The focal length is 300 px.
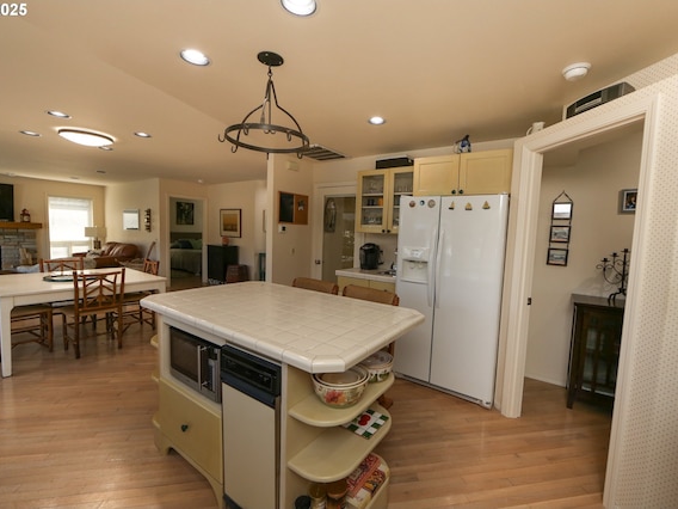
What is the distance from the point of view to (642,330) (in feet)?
4.56

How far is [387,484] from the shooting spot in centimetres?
149

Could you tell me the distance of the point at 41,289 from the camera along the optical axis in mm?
3029

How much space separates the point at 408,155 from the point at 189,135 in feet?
8.52

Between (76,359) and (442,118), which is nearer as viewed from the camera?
(442,118)

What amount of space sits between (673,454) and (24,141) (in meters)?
6.64

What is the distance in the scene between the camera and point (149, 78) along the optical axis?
2293mm

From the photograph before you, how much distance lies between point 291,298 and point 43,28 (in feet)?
6.77

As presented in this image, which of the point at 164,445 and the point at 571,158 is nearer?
the point at 164,445

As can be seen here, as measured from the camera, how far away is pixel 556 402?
251 cm

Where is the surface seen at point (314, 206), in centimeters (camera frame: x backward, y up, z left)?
(-437, 69, 34)

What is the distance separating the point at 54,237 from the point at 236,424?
358 inches

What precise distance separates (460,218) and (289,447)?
2.06 metres

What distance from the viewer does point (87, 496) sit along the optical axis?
1.64m

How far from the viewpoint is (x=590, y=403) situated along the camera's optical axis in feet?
8.15

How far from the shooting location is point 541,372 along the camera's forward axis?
2870 millimetres

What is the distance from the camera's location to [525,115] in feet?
7.75

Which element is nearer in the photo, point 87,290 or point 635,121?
point 635,121

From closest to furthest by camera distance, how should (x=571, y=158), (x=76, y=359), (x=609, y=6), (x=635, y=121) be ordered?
(x=609, y=6) < (x=635, y=121) < (x=571, y=158) < (x=76, y=359)

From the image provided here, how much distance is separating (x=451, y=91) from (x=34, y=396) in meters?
3.93

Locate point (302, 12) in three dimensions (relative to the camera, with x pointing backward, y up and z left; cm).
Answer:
(-141, 111, 16)

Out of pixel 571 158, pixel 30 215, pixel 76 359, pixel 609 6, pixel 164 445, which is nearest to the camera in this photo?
pixel 609 6

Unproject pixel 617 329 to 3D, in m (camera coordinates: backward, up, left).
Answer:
(-2.25, -0.58, -2.17)
